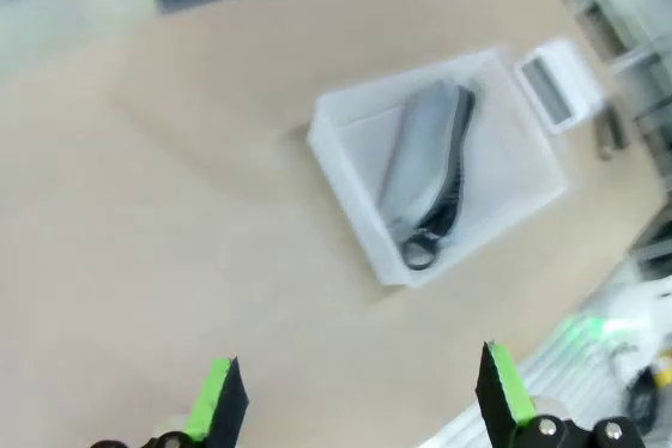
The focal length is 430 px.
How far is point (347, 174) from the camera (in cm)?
42.9
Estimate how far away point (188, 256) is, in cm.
42.3
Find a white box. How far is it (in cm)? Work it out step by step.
Position in the image: (513, 174)
Opposite edges: (396, 76), (480, 244)
Apparent span = √((480 − 396)² + (244 − 76)²) = 188 px
Physical span ≈ 21.1 cm
Distance from the camera = focal length × physical span / apparent span = 430 × 21.1 / 188 = 48.3 cm
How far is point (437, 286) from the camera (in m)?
0.51
